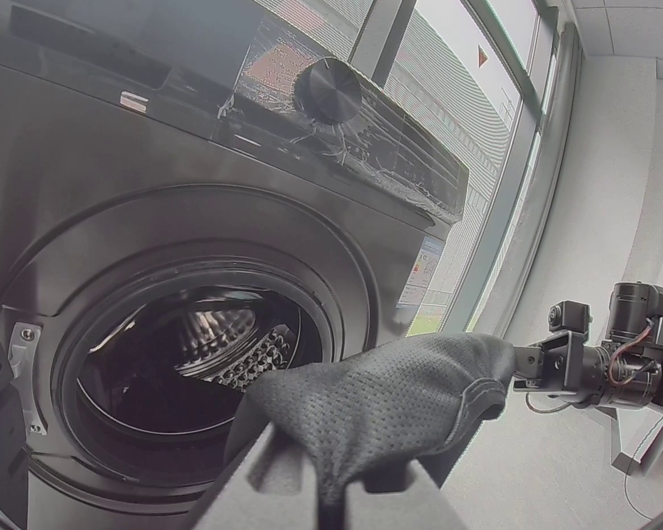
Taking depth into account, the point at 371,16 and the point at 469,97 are 778 mm apart.
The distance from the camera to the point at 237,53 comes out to 178 mm.
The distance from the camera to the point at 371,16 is 862 mm.
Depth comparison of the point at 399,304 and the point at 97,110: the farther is the point at 399,304.
